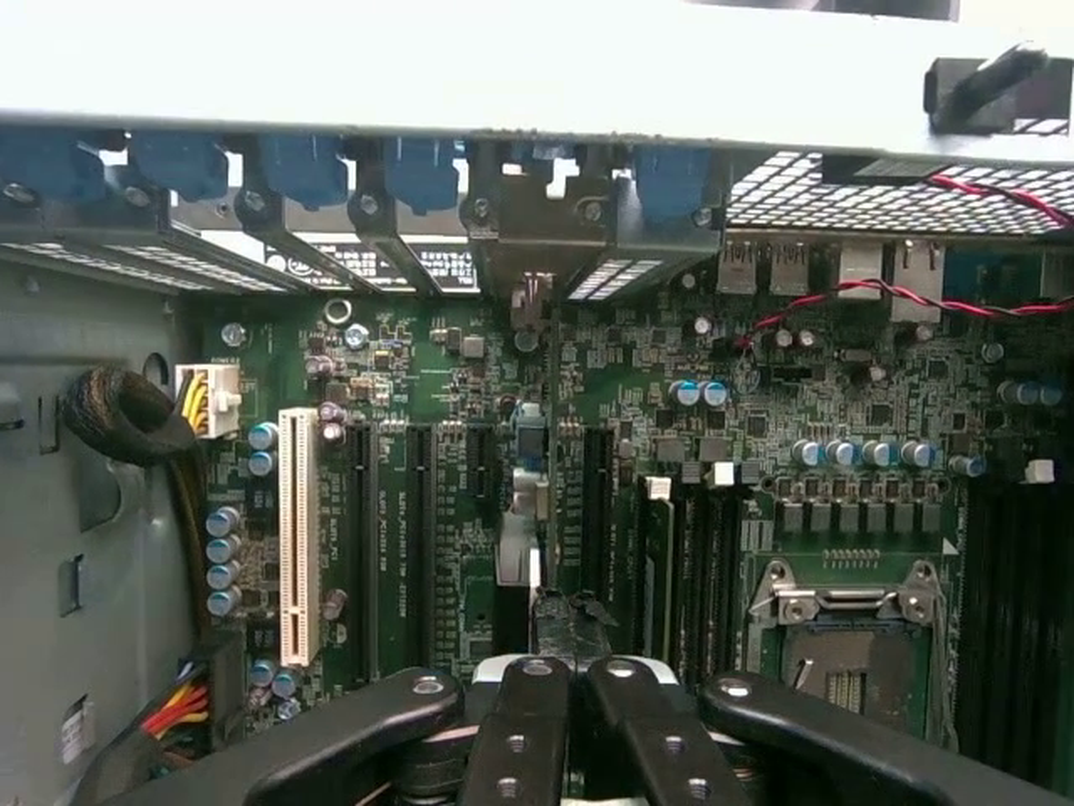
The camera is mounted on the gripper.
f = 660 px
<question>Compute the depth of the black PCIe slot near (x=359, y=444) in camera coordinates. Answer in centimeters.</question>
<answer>22.5</answer>
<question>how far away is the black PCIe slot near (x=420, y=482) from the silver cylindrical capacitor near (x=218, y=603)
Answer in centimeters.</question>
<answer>7.9</answer>
